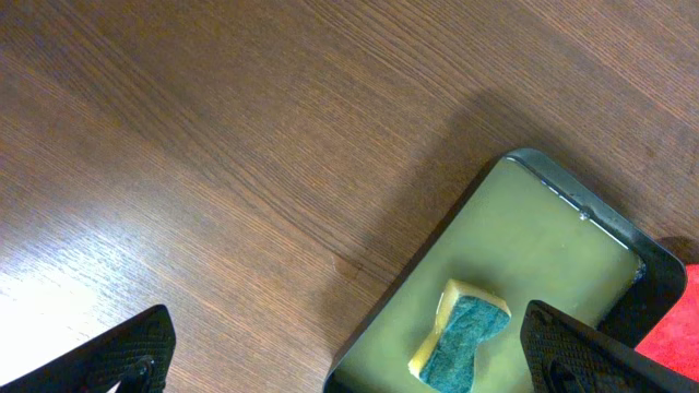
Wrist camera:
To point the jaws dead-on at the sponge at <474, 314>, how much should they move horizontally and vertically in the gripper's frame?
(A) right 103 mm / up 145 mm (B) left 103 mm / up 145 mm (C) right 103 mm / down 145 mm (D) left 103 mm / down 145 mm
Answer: C
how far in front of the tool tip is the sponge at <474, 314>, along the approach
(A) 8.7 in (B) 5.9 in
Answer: B
